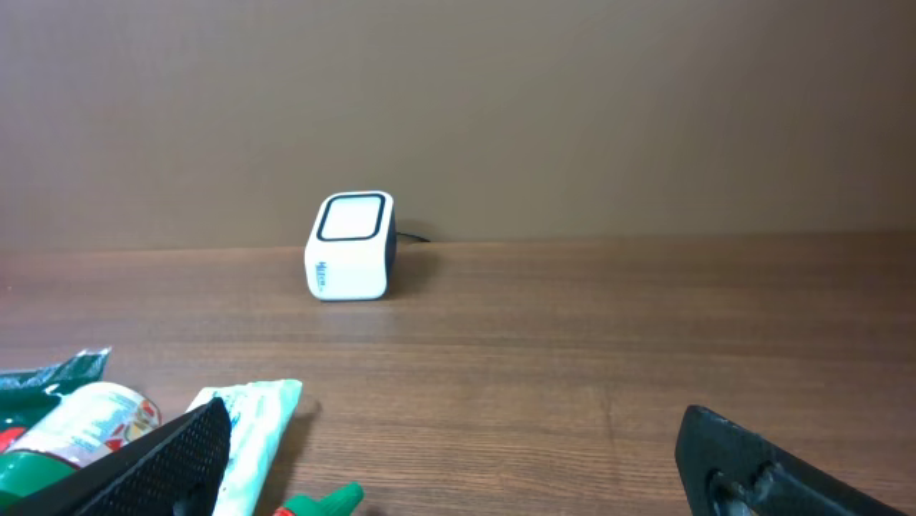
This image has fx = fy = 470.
> In this image, how far are the gripper's fingertips from the teal packet?
It measures 17.5in.
